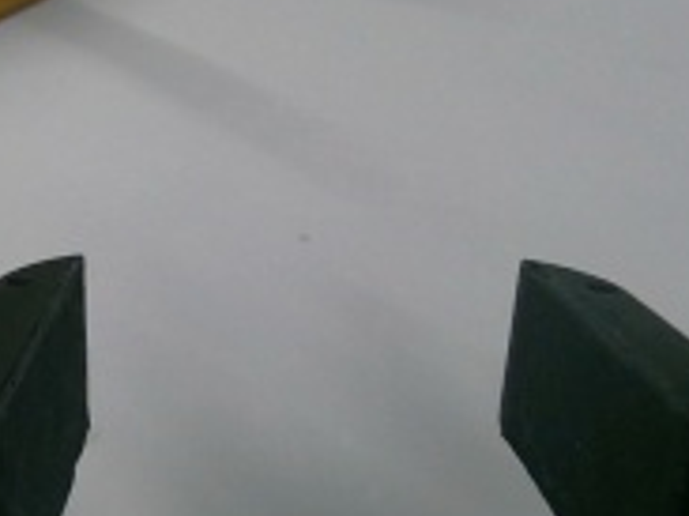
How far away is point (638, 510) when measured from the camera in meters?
0.080

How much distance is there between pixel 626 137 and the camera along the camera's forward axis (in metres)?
0.208

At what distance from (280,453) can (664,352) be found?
9.2cm

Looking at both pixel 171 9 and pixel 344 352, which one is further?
pixel 171 9

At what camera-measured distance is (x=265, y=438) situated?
16.1 cm

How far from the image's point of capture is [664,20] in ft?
0.762

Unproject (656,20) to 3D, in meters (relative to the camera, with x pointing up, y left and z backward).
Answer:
(0.063, -0.081, -0.232)

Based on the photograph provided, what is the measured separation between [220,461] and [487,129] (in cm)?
10.5

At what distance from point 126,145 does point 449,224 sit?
0.082 m

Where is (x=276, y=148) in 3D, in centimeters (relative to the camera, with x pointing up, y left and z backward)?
(2.7, 1.7, -20.4)

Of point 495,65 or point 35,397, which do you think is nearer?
point 35,397

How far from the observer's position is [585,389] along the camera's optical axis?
3.48 inches

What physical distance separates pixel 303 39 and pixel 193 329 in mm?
95

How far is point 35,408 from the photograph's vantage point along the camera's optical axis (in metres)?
0.075

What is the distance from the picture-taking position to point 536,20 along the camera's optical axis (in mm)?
232

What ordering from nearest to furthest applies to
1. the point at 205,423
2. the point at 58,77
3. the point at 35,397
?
1. the point at 35,397
2. the point at 205,423
3. the point at 58,77

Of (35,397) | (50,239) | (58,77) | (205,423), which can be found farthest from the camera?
(58,77)

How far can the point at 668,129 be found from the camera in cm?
21.0

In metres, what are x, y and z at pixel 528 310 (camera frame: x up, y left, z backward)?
(-0.006, -0.021, -0.100)

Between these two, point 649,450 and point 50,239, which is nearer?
point 649,450

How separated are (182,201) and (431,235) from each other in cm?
5.9

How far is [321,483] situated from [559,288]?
0.077 metres

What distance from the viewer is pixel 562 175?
0.201m
